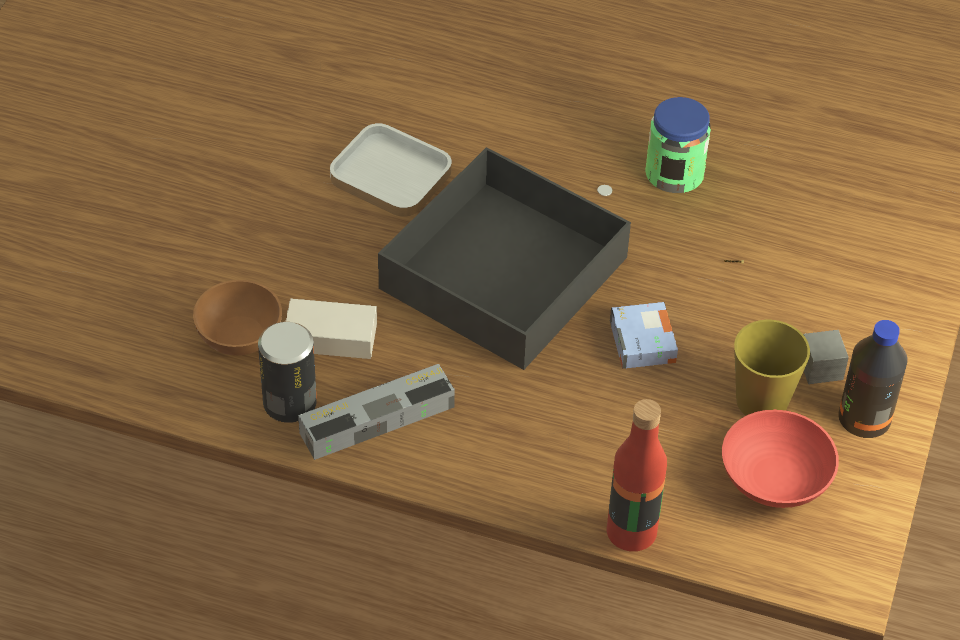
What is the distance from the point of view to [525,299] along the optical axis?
9.294 feet

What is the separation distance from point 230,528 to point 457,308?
3.280ft

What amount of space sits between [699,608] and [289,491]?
27.80 inches

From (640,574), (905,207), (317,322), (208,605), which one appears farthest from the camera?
(208,605)

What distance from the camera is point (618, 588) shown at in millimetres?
3554

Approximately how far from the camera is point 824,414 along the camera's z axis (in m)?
2.724

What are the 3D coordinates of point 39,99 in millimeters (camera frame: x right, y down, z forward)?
(-613, -307, 3057)

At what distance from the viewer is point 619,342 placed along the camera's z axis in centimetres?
276.3

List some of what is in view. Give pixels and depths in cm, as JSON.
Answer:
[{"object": "bowl", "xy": [236, 315], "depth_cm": 280.1}, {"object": "bottle", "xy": [638, 482], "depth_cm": 248.1}]

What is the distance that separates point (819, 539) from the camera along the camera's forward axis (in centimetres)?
260.1

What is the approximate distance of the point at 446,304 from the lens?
2.771 metres

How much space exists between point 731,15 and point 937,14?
303mm

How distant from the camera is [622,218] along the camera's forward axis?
2.841m

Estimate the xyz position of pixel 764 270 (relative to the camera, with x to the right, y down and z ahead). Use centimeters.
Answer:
(37.3, -6.5, 287.9)

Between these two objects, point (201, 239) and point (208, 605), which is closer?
point (201, 239)

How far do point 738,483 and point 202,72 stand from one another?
101.6cm

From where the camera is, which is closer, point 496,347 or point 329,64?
point 496,347

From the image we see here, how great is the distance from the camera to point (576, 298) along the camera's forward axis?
279.9cm
